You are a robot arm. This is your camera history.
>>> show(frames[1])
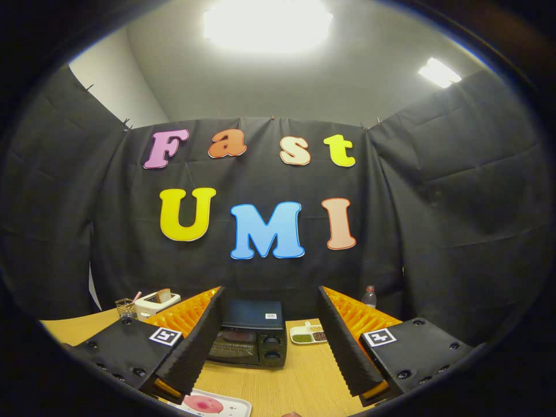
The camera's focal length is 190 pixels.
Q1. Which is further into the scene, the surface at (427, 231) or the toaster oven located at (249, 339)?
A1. the surface at (427, 231)

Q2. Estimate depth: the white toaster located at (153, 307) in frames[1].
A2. approximately 42.0 cm

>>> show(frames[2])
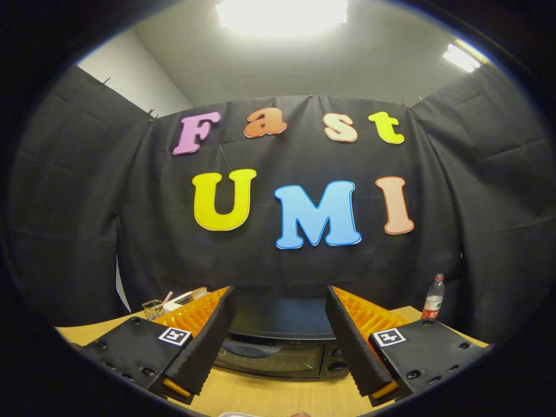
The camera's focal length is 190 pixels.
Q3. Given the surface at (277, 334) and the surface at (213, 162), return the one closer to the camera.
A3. the surface at (277, 334)

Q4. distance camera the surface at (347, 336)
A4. approximately 7.6 cm

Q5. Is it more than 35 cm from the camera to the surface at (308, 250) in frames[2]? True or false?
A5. true

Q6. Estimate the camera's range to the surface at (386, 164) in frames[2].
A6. approximately 81.4 cm

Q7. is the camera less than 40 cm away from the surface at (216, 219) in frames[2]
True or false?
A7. false

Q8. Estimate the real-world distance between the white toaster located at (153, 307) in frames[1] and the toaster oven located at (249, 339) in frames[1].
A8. approximately 34.3 cm

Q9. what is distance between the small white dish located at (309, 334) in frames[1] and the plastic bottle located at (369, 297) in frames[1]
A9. approximately 26.4 cm

